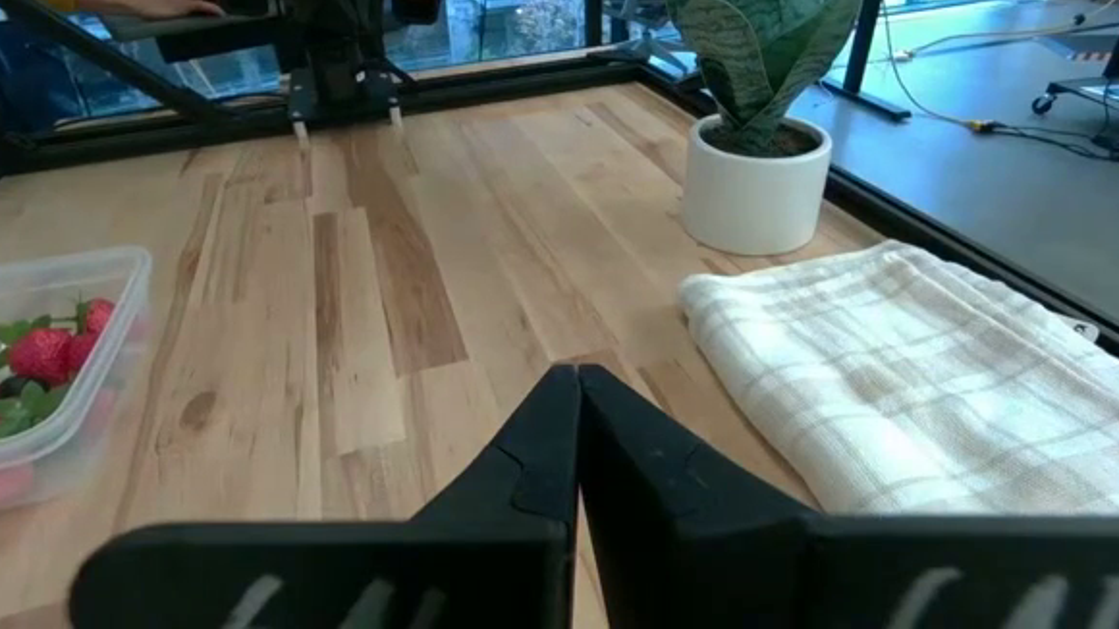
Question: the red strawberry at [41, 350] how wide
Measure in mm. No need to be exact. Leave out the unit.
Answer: 32

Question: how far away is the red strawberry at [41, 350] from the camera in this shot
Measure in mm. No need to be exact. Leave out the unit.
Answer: 334

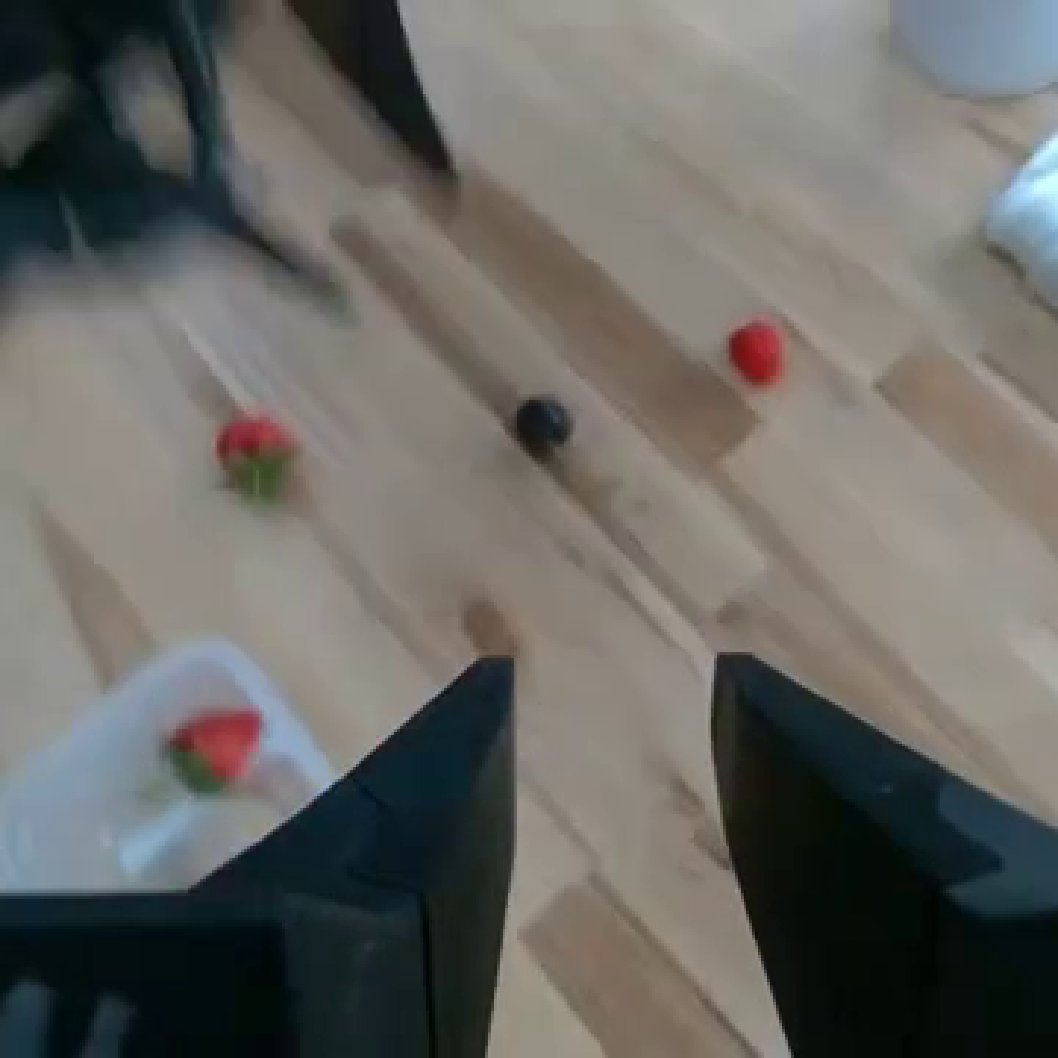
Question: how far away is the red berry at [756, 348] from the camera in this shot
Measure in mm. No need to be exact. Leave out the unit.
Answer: 422

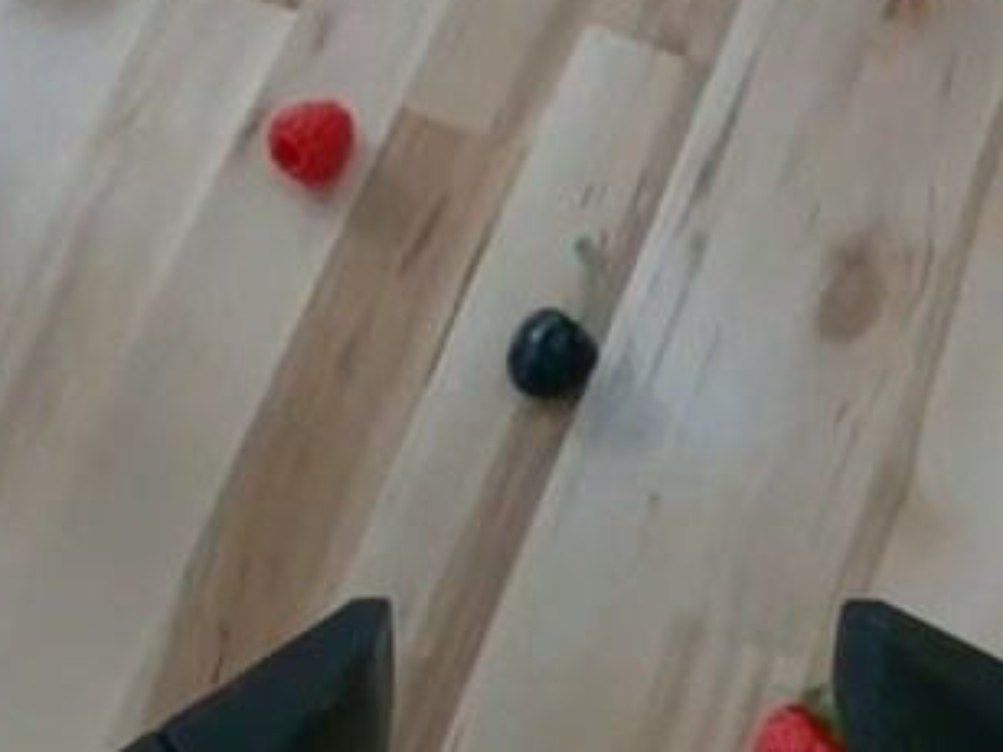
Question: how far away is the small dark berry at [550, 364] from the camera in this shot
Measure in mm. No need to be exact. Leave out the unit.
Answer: 300

